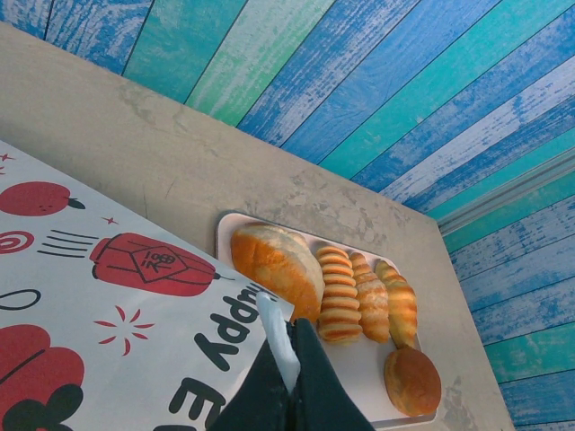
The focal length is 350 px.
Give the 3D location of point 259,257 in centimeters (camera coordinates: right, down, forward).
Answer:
(-3.6, 4.9, 42.1)

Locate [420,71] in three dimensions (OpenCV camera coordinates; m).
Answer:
(0.212, -0.232, 0.560)

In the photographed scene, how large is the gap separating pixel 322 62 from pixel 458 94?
259 millimetres

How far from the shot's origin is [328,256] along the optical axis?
518mm

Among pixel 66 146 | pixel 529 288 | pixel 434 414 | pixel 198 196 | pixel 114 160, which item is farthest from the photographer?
pixel 529 288

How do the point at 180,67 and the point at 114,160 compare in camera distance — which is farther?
the point at 180,67

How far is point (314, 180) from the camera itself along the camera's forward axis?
25.82 inches

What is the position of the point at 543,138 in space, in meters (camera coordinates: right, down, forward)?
(0.532, -0.162, 0.726)

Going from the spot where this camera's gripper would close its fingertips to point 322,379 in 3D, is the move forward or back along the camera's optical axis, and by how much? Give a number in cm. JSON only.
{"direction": "back", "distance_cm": 3.3}

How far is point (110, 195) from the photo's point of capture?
1.265 ft

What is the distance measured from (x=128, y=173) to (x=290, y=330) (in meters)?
0.387

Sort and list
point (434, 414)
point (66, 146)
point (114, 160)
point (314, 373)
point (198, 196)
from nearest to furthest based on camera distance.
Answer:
point (314, 373) < point (66, 146) < point (114, 160) < point (198, 196) < point (434, 414)

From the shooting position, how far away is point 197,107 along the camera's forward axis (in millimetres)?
561

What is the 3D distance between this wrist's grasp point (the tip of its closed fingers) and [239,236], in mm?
357

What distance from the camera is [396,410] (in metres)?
0.493

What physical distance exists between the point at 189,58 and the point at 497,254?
79.7 centimetres

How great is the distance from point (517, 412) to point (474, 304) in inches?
9.14

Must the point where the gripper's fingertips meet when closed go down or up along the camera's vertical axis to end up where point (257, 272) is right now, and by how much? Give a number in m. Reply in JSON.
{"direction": "down", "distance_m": 0.034}

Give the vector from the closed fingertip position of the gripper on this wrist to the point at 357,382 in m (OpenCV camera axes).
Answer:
(0.092, 0.193, 0.379)

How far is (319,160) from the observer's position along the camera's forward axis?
700 mm

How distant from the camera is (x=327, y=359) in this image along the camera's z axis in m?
0.071

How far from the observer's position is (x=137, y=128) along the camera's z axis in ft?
1.491

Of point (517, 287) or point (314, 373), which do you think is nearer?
point (314, 373)

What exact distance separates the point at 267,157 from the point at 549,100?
0.530 m

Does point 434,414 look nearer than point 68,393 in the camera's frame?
No

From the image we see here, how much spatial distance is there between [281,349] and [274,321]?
1.2cm

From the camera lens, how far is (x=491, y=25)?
0.508 m
